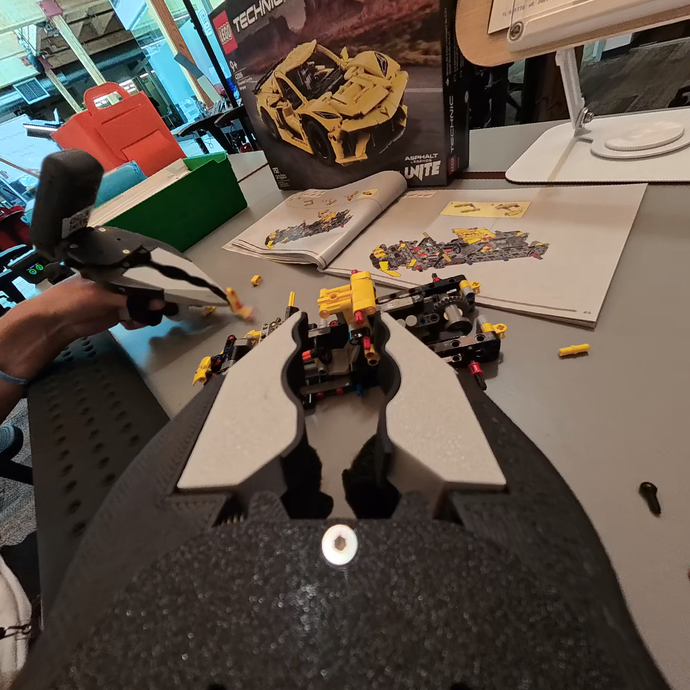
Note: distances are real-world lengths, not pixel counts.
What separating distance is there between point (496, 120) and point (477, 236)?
206.8 cm

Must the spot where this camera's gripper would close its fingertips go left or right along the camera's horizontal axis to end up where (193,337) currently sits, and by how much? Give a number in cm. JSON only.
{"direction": "left", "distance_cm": 18.3}

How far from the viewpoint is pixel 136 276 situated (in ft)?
0.98

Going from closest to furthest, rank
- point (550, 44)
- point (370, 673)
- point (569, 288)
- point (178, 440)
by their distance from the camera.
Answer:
point (370, 673)
point (178, 440)
point (569, 288)
point (550, 44)

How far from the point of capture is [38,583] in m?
0.26

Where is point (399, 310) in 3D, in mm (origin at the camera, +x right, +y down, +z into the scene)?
(39, -25, 207)

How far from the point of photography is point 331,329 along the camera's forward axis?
217 mm

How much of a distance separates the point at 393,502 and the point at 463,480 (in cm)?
11.9

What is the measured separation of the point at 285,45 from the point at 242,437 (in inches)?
21.63

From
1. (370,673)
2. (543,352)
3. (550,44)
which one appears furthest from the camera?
(550,44)

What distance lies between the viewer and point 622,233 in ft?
0.79

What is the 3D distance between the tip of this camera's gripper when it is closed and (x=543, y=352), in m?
0.14

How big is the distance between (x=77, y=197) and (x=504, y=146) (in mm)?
528

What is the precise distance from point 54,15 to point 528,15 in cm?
801.3

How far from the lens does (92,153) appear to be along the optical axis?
3.707 feet

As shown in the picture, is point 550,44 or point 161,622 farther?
point 550,44

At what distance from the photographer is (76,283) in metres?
0.32

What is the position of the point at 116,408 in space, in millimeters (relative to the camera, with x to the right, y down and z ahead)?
(-213, 60, 270)

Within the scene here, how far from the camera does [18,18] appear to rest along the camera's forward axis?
4.34 metres

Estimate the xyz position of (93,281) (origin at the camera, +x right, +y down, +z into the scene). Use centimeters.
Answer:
(-27.3, -6.9, 31.5)

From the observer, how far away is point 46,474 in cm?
23.0

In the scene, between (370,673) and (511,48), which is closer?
(370,673)

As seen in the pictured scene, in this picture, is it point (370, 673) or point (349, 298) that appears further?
point (349, 298)

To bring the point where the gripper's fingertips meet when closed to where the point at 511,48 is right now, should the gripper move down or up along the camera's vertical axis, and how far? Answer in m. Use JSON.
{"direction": "up", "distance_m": 0.258}

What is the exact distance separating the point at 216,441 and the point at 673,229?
352mm

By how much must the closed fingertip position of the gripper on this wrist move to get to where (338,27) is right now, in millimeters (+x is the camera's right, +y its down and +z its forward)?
(-7, -365, 195)

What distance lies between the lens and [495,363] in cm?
20.3
